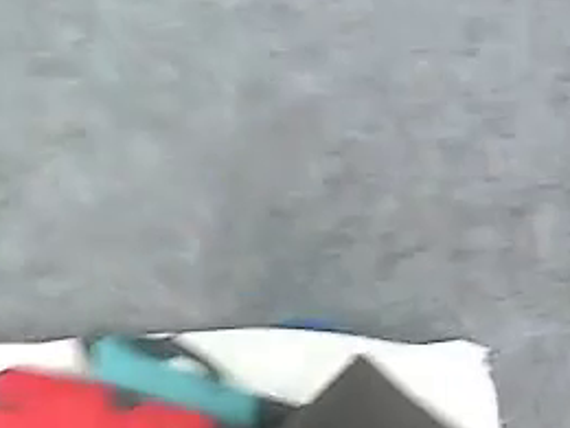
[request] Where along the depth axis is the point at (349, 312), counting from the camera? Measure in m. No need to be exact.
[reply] Around 0.31 meters.
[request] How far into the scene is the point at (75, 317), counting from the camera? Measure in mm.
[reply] Around 287 millimeters.
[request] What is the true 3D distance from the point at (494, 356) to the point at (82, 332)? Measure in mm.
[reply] Around 128 millimeters.
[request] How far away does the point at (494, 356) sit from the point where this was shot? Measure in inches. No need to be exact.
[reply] Around 12 inches.
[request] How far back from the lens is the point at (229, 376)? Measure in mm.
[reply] Around 239 millimeters.
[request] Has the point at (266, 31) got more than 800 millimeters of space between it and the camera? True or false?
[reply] False.
